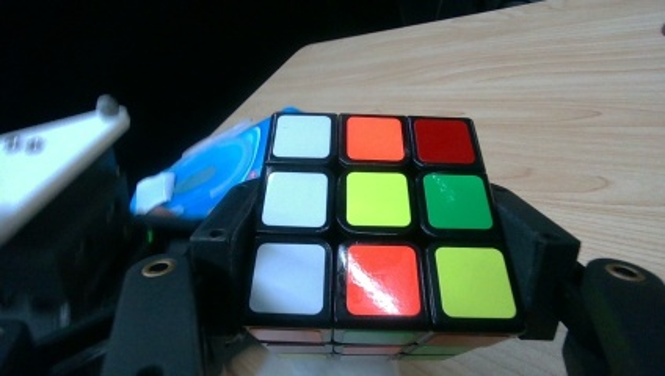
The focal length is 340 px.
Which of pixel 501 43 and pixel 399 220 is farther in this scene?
pixel 501 43

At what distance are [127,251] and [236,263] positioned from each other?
0.315ft

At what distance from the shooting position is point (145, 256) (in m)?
0.140

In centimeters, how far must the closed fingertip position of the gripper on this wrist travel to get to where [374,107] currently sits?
29.5

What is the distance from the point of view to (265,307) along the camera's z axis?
6.9cm

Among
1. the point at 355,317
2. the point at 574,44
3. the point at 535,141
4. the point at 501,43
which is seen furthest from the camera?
the point at 501,43

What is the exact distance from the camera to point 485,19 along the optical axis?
0.404m

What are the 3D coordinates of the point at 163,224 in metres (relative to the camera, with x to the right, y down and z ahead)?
(-0.073, 0.016, 0.148)

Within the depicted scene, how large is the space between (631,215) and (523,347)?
0.310 ft

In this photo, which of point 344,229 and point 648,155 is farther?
point 648,155

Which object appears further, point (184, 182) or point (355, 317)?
point (184, 182)

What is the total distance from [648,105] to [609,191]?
3.10 inches

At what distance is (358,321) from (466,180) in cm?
4.2

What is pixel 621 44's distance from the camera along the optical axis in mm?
272

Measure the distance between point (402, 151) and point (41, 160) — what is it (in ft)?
0.347

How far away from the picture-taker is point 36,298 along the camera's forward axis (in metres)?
0.111

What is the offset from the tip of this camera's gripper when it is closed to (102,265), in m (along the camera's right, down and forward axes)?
(-0.094, 0.020, 0.013)

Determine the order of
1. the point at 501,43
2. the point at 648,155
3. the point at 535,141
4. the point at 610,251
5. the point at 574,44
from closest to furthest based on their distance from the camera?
1. the point at 610,251
2. the point at 648,155
3. the point at 535,141
4. the point at 574,44
5. the point at 501,43

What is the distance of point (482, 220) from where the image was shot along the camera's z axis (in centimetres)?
7.8

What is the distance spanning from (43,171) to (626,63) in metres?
0.357

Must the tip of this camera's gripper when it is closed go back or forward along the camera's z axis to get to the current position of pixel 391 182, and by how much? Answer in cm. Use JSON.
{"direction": "back", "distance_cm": 2.9}

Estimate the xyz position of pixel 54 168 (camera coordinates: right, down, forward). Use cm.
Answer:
(-8.1, -0.6, 9.9)

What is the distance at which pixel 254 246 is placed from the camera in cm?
7.6

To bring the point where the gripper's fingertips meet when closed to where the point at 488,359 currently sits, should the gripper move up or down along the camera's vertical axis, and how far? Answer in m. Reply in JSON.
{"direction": "down", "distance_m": 0.077}

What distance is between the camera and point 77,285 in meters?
0.112

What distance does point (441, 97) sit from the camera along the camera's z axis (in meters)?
0.338

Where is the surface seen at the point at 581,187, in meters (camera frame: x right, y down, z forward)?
(0.153, -0.001, 0.207)
